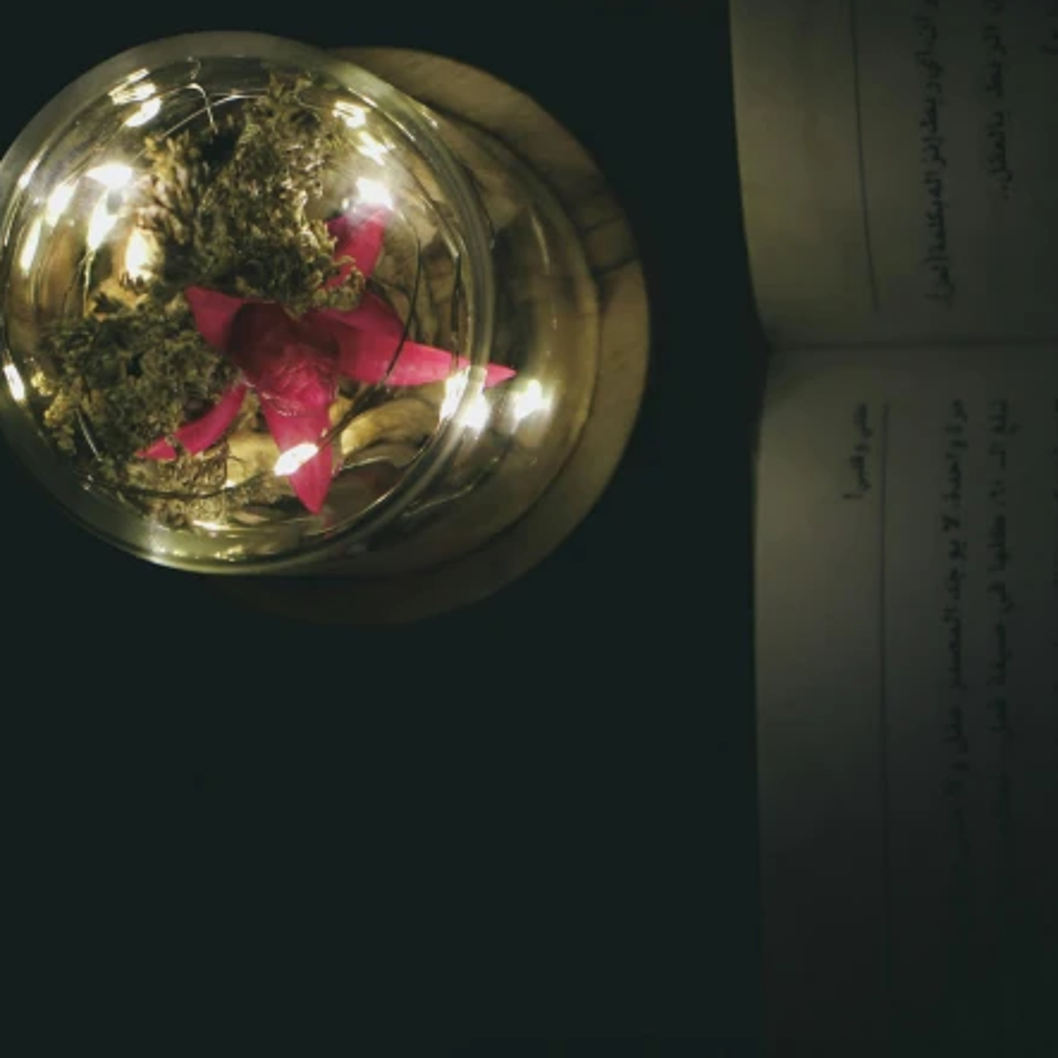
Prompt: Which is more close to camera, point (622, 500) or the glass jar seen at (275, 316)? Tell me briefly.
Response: Closer: the glass jar seen at (275, 316)

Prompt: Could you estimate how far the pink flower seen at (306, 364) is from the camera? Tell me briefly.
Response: About 0.372 meters from the camera.

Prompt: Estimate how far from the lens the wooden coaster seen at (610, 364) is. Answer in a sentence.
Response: It's 0.425 meters away.

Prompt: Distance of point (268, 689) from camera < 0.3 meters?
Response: no

